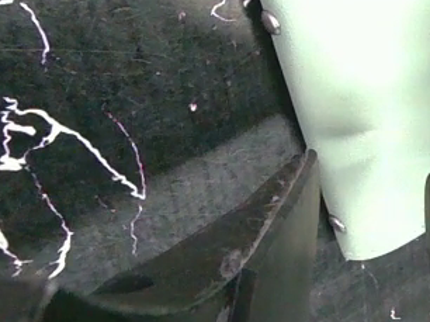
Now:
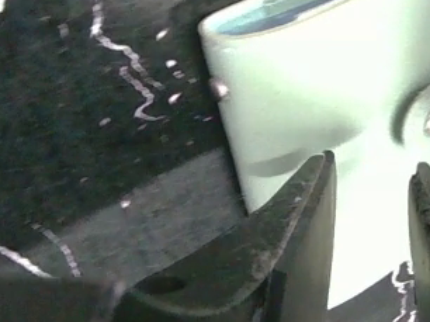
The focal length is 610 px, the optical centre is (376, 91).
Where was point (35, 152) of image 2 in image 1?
[117, 36]
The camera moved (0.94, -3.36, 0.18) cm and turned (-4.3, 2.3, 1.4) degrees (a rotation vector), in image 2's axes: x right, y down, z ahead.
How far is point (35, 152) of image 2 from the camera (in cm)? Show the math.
Same point in image 1: (117, 36)
Lens distortion: small
Corrected for the turn = (117, 36) rotated by (4.3, -2.3, -1.4) degrees = (83, -5)
Shift in y = -5 - 152 = -157 px
Pixels from centre = -5 - 91 = -96 px
Depth = (focal length * move down - pixels from centre * move ahead) / shift = (610 * (-3.36) - (-96) * 0.18) / (-157) = (-2049.6 - (-17.28)) / (-157) = -2032.32 / (-157) = 12.9 cm
